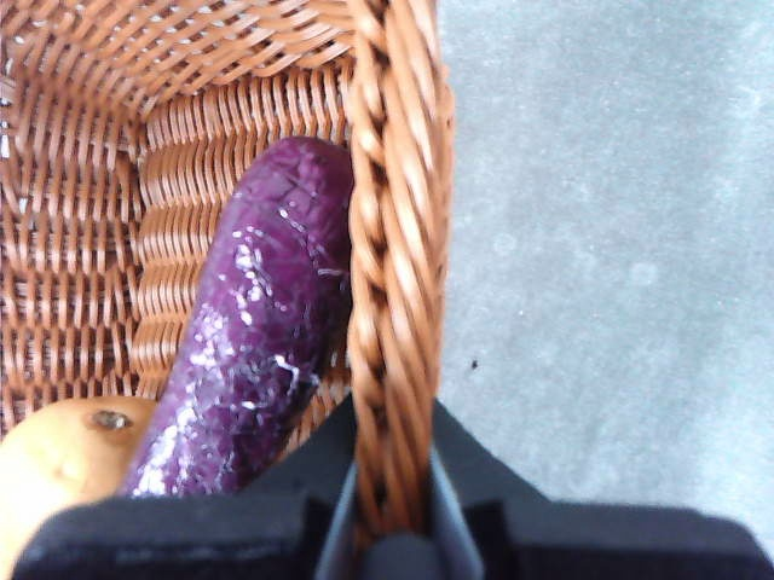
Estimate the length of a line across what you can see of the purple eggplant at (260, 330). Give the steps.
Physical size ≈ 3.7 cm
Edge pixels: (195, 307), (327, 355)
Apparent size = √((327 - 195)² + (355 - 307)²) = 140 px
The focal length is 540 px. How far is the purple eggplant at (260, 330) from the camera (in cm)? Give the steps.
Depth = focal length · physical size / apparent size = 540 · 3.7 / 140 = 14.3 cm
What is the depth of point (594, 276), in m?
0.245
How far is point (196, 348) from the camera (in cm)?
14.1
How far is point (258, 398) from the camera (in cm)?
13.7
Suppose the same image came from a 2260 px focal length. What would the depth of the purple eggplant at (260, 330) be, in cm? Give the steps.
Depth = focal length · physical size / apparent size = 2260 · 3.7 / 140 = 59.7 cm
